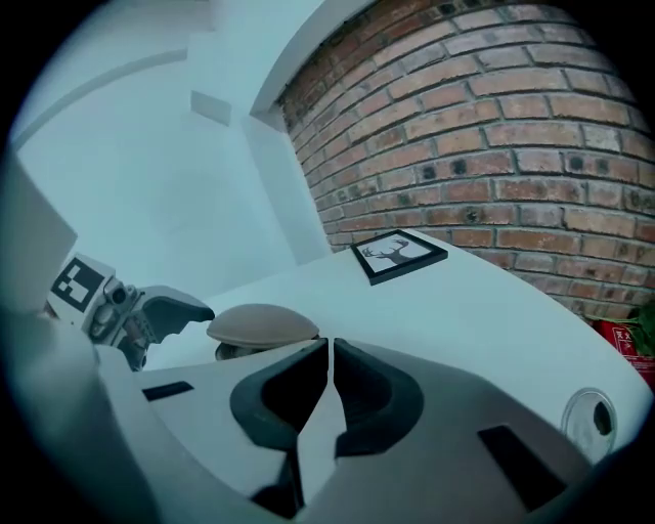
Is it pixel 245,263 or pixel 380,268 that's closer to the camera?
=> pixel 380,268
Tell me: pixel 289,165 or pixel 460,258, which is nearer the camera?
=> pixel 460,258
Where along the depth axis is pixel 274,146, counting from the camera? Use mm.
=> 574 mm
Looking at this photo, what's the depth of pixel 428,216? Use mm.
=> 378 mm
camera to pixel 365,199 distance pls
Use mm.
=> 501 mm
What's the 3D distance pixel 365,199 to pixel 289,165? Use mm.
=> 400 mm
